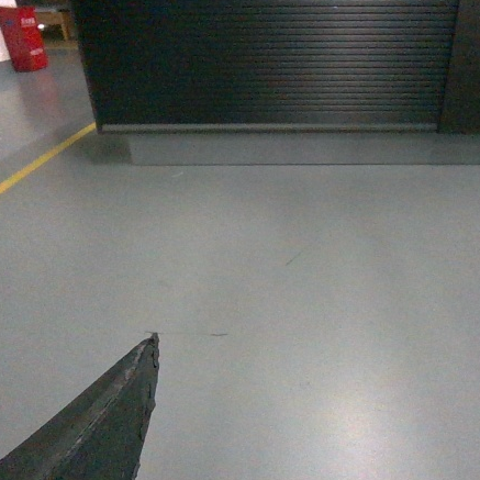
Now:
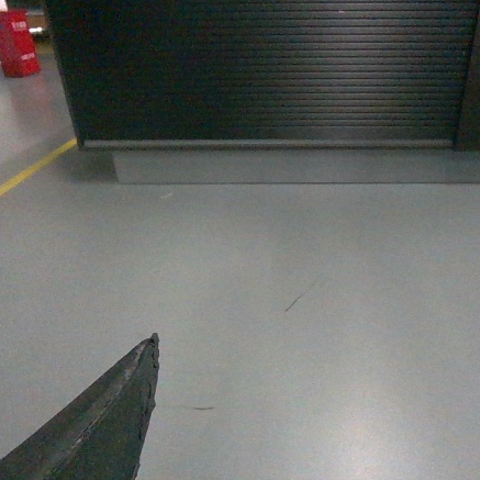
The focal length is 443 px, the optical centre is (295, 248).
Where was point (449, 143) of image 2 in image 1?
[434, 126]
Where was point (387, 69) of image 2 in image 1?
[376, 59]
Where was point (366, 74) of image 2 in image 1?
[357, 63]
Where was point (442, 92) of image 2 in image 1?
[426, 80]
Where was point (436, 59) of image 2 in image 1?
[420, 50]
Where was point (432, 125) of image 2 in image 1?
[417, 110]
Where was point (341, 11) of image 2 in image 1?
[334, 6]
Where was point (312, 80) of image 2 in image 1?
[309, 69]
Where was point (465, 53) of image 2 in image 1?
[446, 44]
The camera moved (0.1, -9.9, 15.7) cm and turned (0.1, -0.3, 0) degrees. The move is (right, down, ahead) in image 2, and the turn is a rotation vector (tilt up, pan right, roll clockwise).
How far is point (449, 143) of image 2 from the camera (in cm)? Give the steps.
In image 1: (434, 126)
Lens distortion: small
Corrected for the turn = (434, 126) rotated by (-0.1, 0.3, 0) degrees = (436, 127)
Disparity in y = 127 - 143 = -16 px
Pixels from centre = 127 - 248 = -121 px
Depth = (focal length · move down - pixels from centre · move ahead) / disparity = (443 · (-9.9) - (-121) · 15.7) / (-16) = (-4385.7 - (-1899.7)) / (-16) = -2486 / (-16) = 155.4 cm
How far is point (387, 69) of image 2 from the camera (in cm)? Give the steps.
In image 1: (376, 59)
Lens distortion: small
Corrected for the turn = (376, 59) rotated by (-0.1, 0.3, 0) degrees = (378, 60)
Disparity in x = 378 - 387 = -9 px, too small to triangulate
Estimated depth ≈ 145.2 cm
